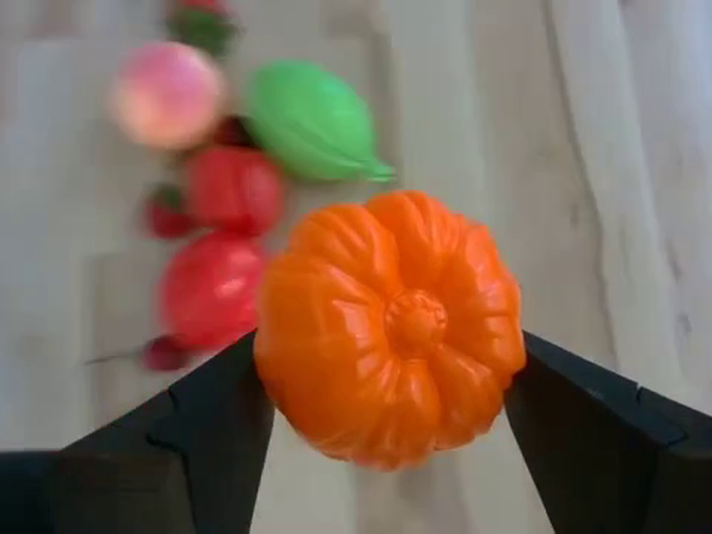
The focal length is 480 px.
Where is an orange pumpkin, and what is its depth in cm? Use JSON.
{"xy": [387, 327], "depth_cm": 8.6}
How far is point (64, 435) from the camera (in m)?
0.25
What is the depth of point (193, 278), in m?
0.21
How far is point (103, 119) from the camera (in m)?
0.28
